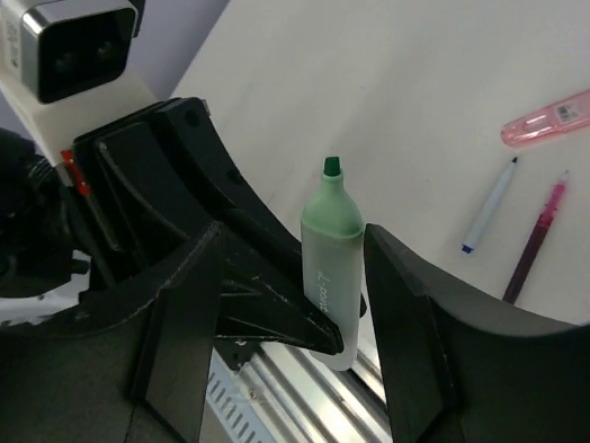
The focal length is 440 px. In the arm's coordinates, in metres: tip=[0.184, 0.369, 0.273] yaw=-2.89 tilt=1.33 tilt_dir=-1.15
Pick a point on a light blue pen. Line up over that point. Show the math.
Light blue pen: pixel (492, 201)
Where the gripper would land: (488, 308)
Gap right in the picture ≈ 0.019 m
Gap up in the picture ≈ 0.083 m
Picture right, in the arm's axes = (cos(yaw), sin(yaw)) = (cos(-2.89), sin(-2.89)) = (-0.969, -0.249)
Picture up, in the arm's axes = (-sin(yaw), cos(yaw)) = (0.249, -0.969)
Move = gap right × picture right + gap up × picture up = 0.019 × (-0.969, -0.249) + 0.083 × (0.249, -0.969) = (0.002, -0.085) m
Target = tip + move = (0.184, 0.369) + (0.002, -0.085) = (0.186, 0.284) m
Distance to move = √(0.002² + (-0.085)²) = 0.085 m
Lined up before moving (within 0.02 m)? 0.085 ≥ 0.02, so no
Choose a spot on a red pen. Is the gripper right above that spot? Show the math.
Red pen: pixel (545, 220)
Where the gripper would land: (488, 308)
Gap right in the picture ≈ 0.054 m
Gap up in the picture ≈ 0.059 m
Picture right, in the arm's axes = (cos(yaw), sin(yaw)) = (cos(-2.89), sin(-2.89)) = (-0.969, -0.249)
Picture up, in the arm's axes = (-sin(yaw), cos(yaw)) = (0.249, -0.969)
Move = gap right × picture right + gap up × picture up = 0.054 × (-0.969, -0.249) + 0.059 × (0.249, -0.969) = (-0.038, -0.071) m
Target = tip + move = (0.184, 0.369) + (-0.038, -0.071) = (0.146, 0.298) m
Distance to move = √((-0.038)² + (-0.071)²) = 0.081 m
Lined up (within 0.02 m)? 0.081 ≥ 0.02, so no
